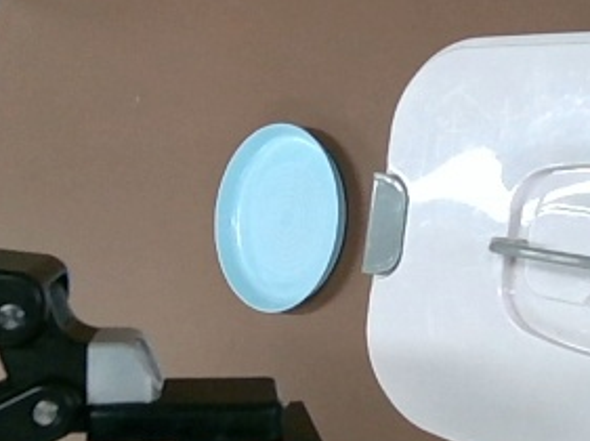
> So how far away from us is point (198,427) in this picture, in inches? Number only.
6.3
> So how far away from us is point (221,106) in this picture, in inches? Number only.
35.6
> So how far away from us is point (206,288) in this picture, in inches? Number only.
35.6
> So how far away from us is point (551,313) in this picture, in inches? Number only.
16.6
> So how far away from us is point (513,171) in this picture, in inches? Number only.
17.4
> So how far away from us is point (349,36) in this picture, in inches? Number only.
30.0
> What's the camera depth reading for point (507,406), in inches? Number only.
17.3
